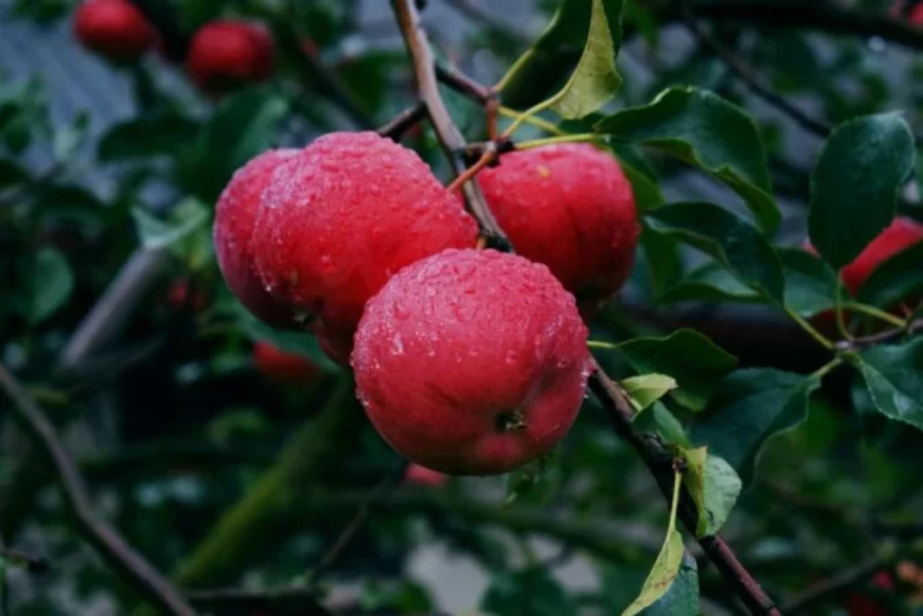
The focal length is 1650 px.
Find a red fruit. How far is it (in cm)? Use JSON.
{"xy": [473, 363], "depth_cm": 47.0}
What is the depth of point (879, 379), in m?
0.569
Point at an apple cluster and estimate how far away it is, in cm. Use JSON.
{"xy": [437, 285], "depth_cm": 47.8}
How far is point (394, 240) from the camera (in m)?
0.508
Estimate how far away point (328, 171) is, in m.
0.520
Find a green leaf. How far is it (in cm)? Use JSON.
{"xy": [703, 142], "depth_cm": 57.8}
